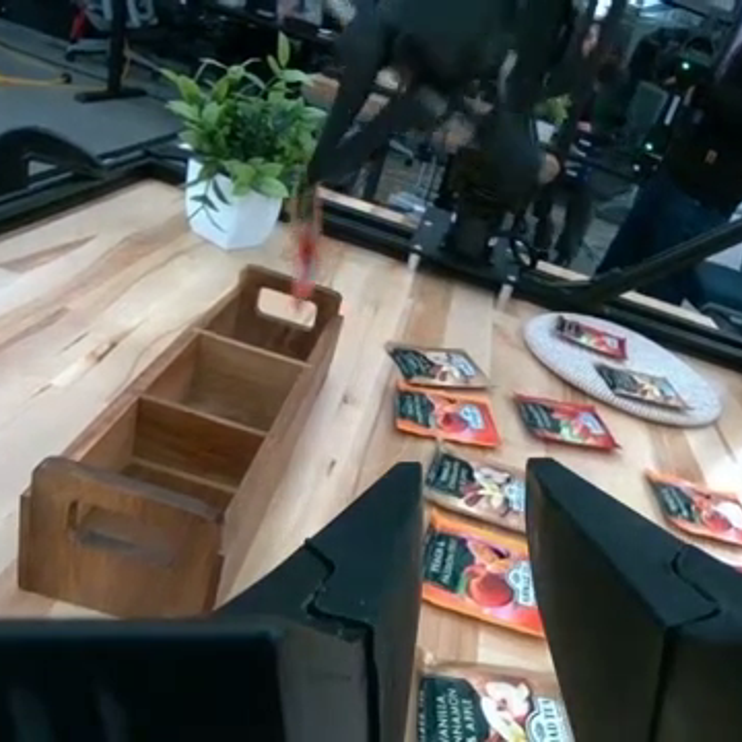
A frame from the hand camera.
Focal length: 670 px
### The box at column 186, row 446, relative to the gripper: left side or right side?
left

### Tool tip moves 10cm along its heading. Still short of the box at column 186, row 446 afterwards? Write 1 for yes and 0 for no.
1

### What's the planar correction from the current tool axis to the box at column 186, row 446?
12.7cm left, 9.0cm down

